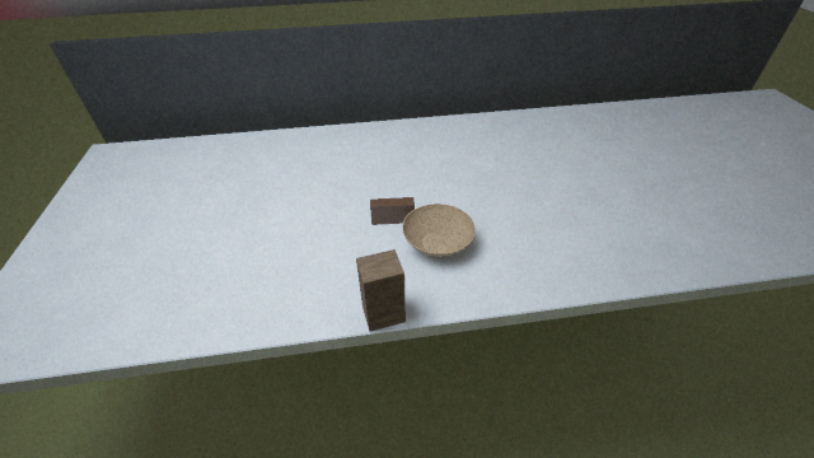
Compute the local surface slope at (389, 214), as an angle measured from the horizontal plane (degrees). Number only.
90
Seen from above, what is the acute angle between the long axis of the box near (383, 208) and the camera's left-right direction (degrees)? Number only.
4
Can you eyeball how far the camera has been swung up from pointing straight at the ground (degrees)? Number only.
47
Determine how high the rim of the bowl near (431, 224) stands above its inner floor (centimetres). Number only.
3.7
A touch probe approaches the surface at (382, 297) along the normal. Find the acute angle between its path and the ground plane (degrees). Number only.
0
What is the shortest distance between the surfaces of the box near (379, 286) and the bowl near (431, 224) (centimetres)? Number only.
7.5
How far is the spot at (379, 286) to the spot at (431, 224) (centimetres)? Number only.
23.8
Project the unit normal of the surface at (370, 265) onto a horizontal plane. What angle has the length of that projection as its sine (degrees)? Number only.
0
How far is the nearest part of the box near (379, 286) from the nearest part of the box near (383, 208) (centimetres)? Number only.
16.9
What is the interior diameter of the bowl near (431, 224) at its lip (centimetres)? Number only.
11.9
